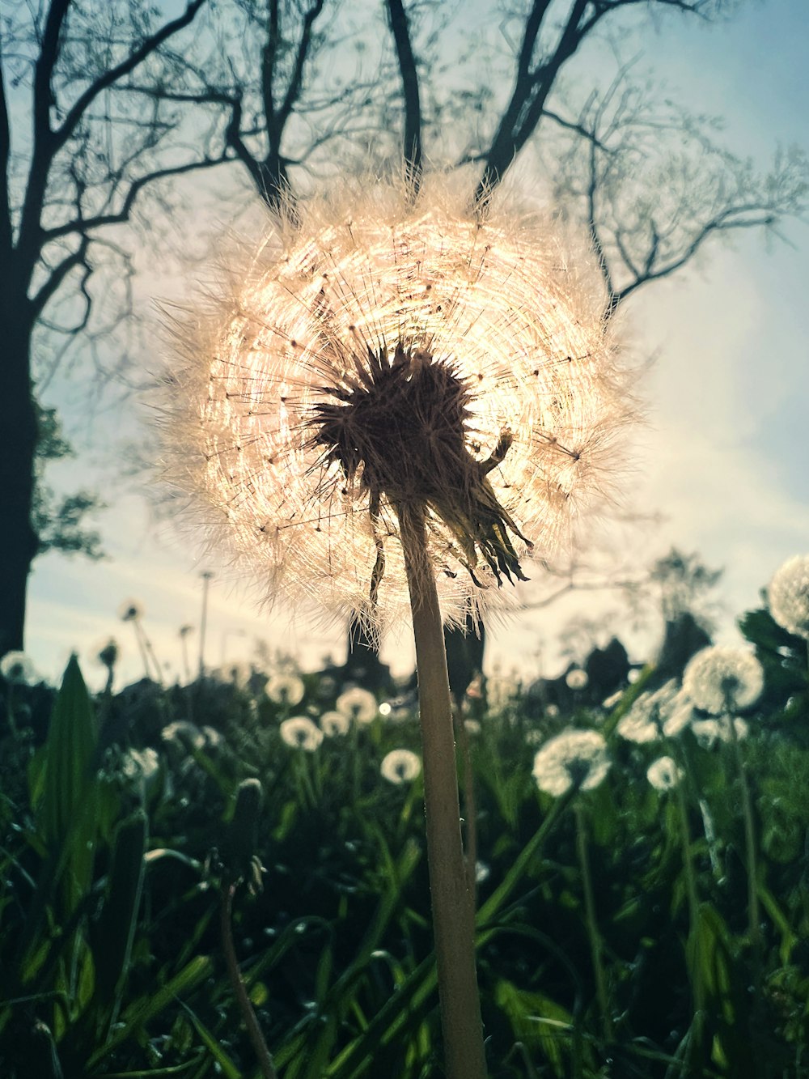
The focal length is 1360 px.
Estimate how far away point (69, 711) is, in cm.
50.0
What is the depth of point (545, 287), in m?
0.417
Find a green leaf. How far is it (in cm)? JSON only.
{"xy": [121, 911], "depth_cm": 44.1}
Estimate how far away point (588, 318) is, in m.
0.420
